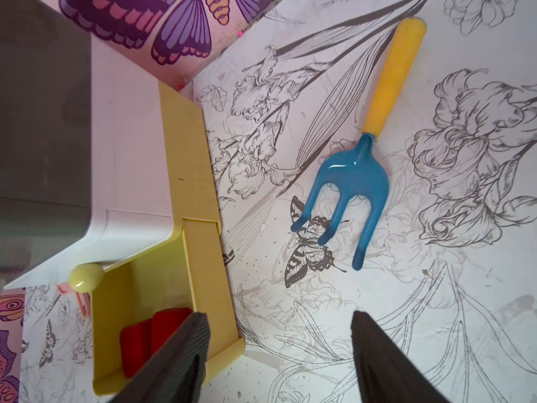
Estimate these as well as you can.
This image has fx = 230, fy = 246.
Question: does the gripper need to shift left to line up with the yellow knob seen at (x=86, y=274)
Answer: Yes.

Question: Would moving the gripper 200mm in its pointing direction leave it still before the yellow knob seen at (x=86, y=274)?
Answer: No.

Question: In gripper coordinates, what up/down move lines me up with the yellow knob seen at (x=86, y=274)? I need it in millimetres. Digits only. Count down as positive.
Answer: 80

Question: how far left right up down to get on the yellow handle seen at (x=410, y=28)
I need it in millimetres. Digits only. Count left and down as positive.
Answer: -115, -123

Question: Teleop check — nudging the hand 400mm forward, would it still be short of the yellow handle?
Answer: No.

